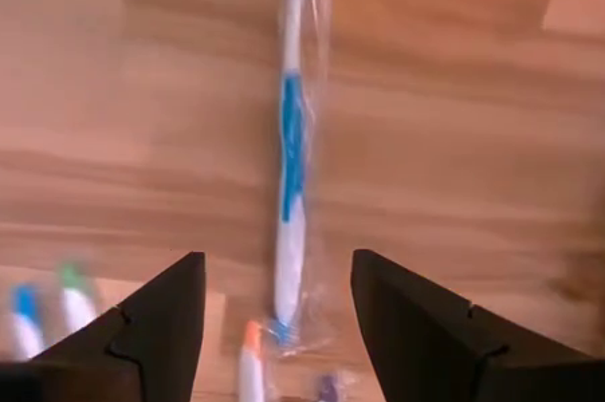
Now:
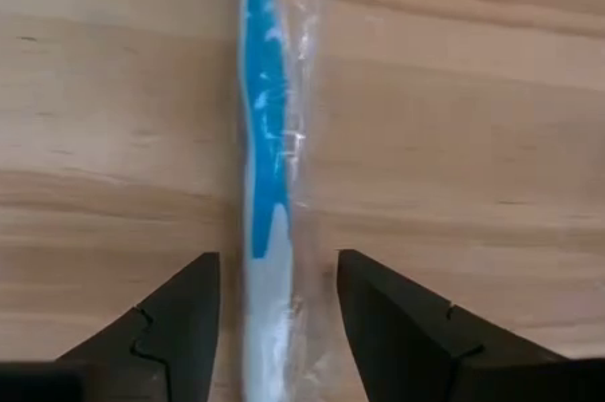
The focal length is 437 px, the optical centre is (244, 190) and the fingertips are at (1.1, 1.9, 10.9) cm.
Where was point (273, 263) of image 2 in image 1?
[294, 226]
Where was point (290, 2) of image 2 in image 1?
[307, 83]
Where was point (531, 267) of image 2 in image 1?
[461, 240]
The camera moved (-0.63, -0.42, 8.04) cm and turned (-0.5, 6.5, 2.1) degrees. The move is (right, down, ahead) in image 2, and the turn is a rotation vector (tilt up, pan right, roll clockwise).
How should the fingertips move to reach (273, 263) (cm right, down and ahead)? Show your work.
Same point in image 1: (294, 226)
Lens distortion: small
With the camera's turn undone = (294, 226) rotated by (0.5, -6.5, -2.1) degrees = (245, 221)
Disparity in y = 221 - 263 = -42 px
Pixels from centre = 221 - 190 = 31 px
Depth = (focal length * move down - pixels from centre * move ahead) / disparity = (437 * (-0.42) - 31 * 8.04) / (-42) = (-183.54 - 249.24) / (-42) = -432.78 / (-42) = 10.3 cm
Right of the camera = (x - centre x) * depth / focal length = (273 - 244) * 10.3 / 437 = 0.7 cm
Down from the camera = (y - centre y) * depth / focal length = (263 - 190) * 10.3 / 437 = 1.7 cm
Offset = (right, down, depth) - fingertips = (0.7, 1.7, 10.3) - (1.1, 1.9, 10.9) = (-0.4, -0.2, -0.6) cm
Between the fingers? yes
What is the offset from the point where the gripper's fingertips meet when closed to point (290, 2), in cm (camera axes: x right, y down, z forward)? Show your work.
Same point in image 1: (307, 83)
Lens distortion: small
With the camera's turn undone = (307, 83) rotated by (0.5, -6.5, -2.1) degrees = (253, 79)
Disparity in y = 79 - 2 = 77 px
Pixels from centre = 79 - 190 = -111 px
Depth = (focal length * move down - pixels from centre * move ahead) / disparity = (437 * (-0.42) - (-111) * 8.04) / 77 = (-183.54 - (-892.44)) / 77 = 708.9 / 77 = 9.2 cm
Right of the camera = (x - centre x) * depth / focal length = (290 - 244) * 9.2 / 437 = 1.0 cm
Down from the camera = (y - centre y) * depth / focal length = (2 - 190) * 9.2 / 437 = -4.0 cm
Offset = (right, down, depth) - fingertips = (1.0, -4.0, 9.2) - (1.1, 1.9, 10.9) = (-0.1, -5.9, -1.7) cm
Between the fingers? no
